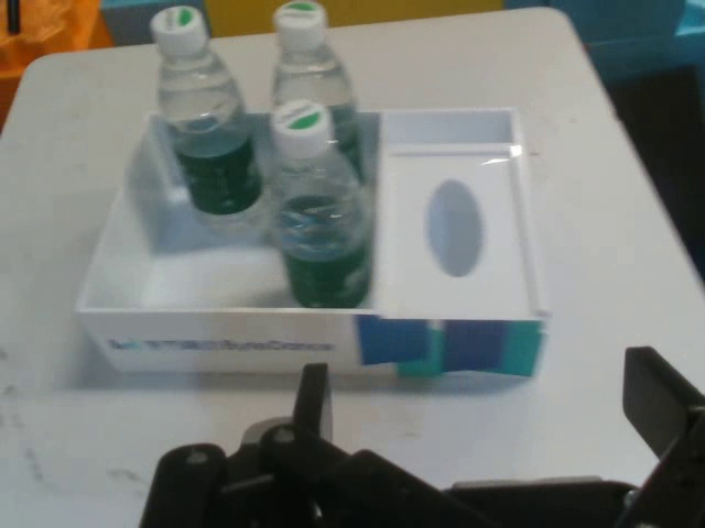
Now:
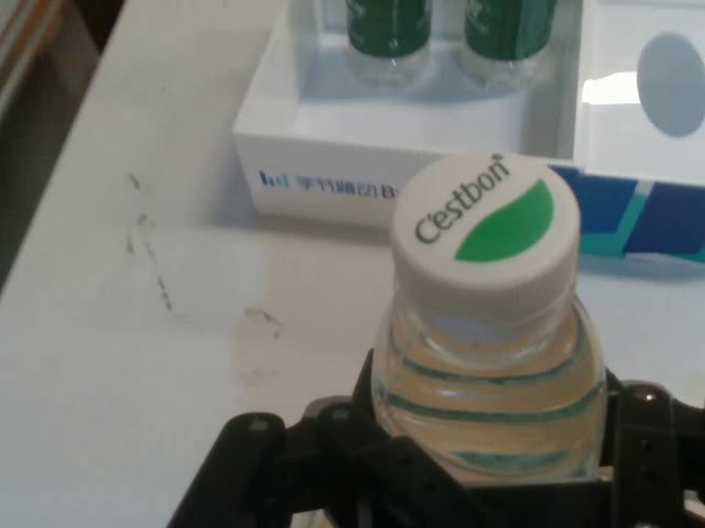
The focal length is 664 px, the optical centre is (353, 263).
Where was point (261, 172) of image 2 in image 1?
[111, 340]
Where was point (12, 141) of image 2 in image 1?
out of view
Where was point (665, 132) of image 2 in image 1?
[450, 274]
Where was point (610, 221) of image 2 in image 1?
[417, 350]
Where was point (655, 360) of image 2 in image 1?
[470, 465]
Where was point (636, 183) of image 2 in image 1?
[425, 322]
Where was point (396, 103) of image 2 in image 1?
[242, 248]
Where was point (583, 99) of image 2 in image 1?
[382, 249]
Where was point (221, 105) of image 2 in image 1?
[81, 265]
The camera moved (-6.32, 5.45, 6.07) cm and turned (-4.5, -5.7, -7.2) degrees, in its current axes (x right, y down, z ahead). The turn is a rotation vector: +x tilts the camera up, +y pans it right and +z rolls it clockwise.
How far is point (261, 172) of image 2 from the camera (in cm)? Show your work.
Same point in image 1: (111, 340)
Lens distortion: small
Without the rotation = (111, 340) rotated by (4.5, 5.7, 7.2) degrees = (180, 260)
Parallax in y = 260 - 172 = 88 px
Pixels from centre = 260 - 263 = -3 px
Depth = (focal length * move down - pixels from centre * move ahead) / parallax = (664 * 5.45 - (-3) * 6.07) / 88 = (3618.8 - (-18.21)) / 88 = 3637.01 / 88 = 41.3 cm
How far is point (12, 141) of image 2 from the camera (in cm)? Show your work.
Same point in image 1: out of view, so can't triangulate
Depth by eye ≈ 79.8 cm
